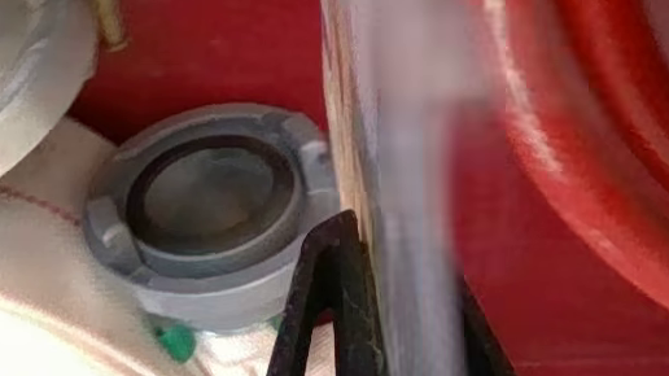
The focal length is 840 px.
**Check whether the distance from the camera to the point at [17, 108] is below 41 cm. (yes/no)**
Yes.

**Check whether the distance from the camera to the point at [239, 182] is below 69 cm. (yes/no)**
Yes.

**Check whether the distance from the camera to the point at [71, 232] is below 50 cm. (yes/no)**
Yes.

